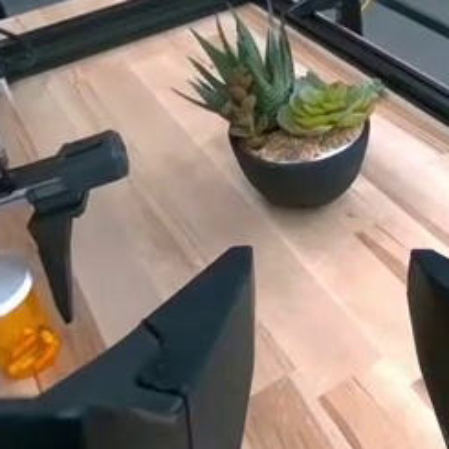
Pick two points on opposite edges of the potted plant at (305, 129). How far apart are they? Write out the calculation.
Actual span ≈ 12.6 cm
Endpoints: (213, 68), (359, 165)
Apparent span = √((359 − 213)² + (165 − 68)²) = 175 px
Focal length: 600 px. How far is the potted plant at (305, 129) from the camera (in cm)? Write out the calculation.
Depth = focal length × actual span / apparent span = 600 × 12.6 / 175 = 43.2 cm
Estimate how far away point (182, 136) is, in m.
0.534
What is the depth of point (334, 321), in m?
0.364
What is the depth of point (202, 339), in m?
0.071
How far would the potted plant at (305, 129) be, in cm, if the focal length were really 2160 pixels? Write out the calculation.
Depth = focal length × actual span / apparent span = 2160 × 12.6 / 175 = 155.5 cm
